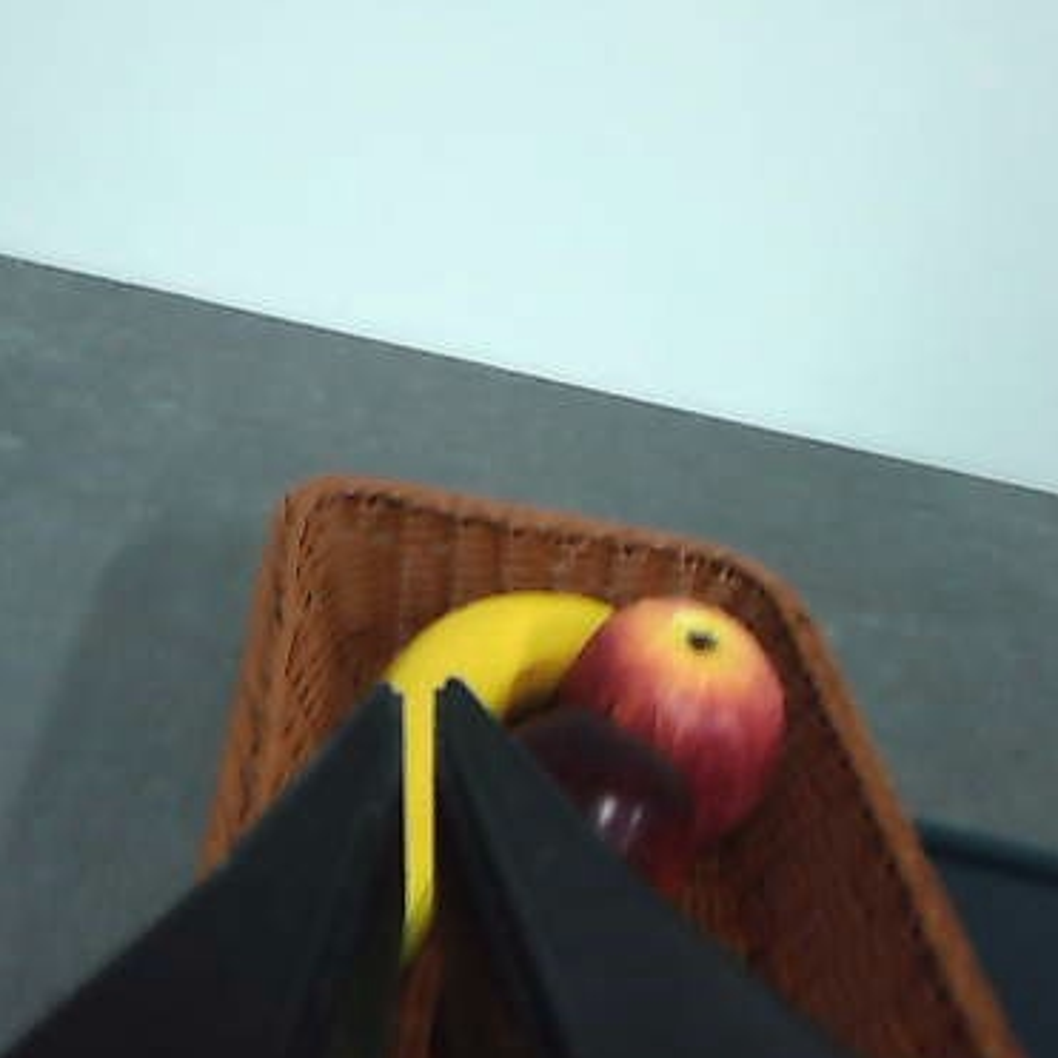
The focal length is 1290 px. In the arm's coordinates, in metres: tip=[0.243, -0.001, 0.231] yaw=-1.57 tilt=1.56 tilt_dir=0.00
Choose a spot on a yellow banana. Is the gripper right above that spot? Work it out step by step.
Yellow banana: at (489, 648)
Where the gripper would land: below the picture
Offset right in the picture: about 0.052 m
Offset up in the picture: about 0.261 m
Picture right, in the arm's axes = (cos(yaw), sin(yaw)) = (cos(-1.57), sin(-1.57)) = (0.001, -1.000)
Picture up, in the arm's axes = (-sin(yaw), cos(yaw)) = (1.000, 0.001)
Move = offset right * picture right + offset up * picture up = 0.052 * (0.001, -1.000) + 0.261 * (1.000, 0.001) = (0.261, -0.052) m
Goal = tip + move = (0.243, -0.001) + (0.261, -0.052) = (0.504, -0.053) m
Length of the move = sqrt(0.261^2 + (-0.052)^2) = 0.266 m
Lined up (within 0.02 m)? 0.266 >= 0.02, so no
